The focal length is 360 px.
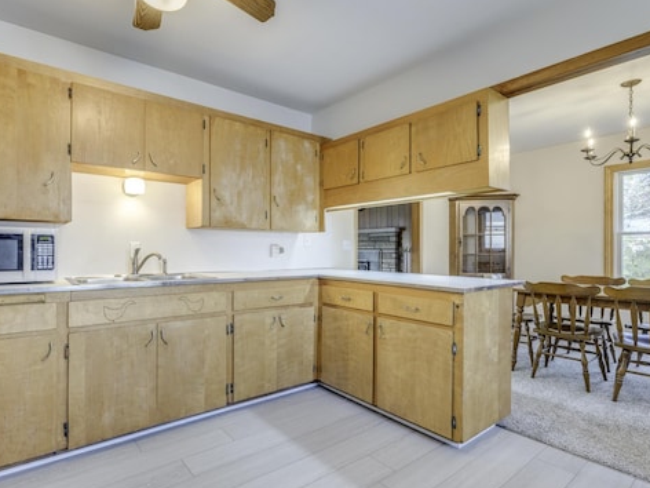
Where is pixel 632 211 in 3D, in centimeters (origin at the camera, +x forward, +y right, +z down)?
(473, 361, -37)

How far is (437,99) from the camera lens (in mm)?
2840

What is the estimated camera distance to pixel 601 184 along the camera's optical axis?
16.0 ft

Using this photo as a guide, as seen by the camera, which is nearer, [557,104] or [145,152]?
[145,152]

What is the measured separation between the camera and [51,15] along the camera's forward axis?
2.10 meters

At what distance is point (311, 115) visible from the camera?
3879 mm

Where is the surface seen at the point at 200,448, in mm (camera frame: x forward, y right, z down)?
(1981, -726, 1179)

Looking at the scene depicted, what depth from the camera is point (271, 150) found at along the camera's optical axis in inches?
123

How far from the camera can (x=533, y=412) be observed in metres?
2.64

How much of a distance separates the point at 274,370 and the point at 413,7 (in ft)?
8.32

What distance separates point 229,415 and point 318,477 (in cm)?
88

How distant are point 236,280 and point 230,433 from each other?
97 centimetres

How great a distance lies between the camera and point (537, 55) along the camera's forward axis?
7.70ft

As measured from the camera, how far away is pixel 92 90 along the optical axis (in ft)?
7.15

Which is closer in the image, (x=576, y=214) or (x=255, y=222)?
(x=255, y=222)

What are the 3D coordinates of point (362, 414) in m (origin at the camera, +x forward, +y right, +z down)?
(2.53, 0.25, 1.20)

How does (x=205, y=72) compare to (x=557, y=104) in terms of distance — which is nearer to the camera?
(x=205, y=72)

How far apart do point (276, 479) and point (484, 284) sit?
1.60m

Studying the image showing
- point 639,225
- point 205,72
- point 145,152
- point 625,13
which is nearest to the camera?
point 625,13

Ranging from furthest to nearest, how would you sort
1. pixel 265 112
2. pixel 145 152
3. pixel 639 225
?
pixel 639 225
pixel 265 112
pixel 145 152

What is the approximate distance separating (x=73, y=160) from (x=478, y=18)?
2.63 metres

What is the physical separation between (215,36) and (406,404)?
2698 millimetres

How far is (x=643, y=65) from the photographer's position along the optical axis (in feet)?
9.96
